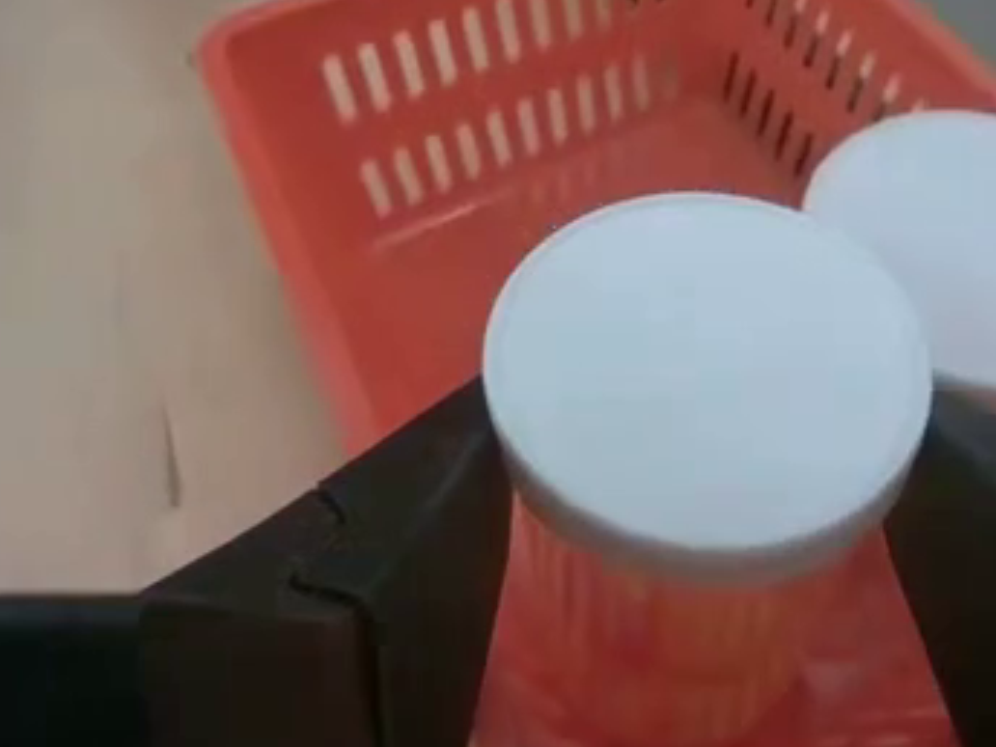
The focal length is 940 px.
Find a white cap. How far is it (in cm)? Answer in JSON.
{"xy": [707, 369], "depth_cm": 9.3}
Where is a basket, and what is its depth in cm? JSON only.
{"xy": [644, 47], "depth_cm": 21.2}
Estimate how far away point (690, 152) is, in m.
0.218
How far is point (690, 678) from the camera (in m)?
0.106
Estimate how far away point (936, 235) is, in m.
0.118
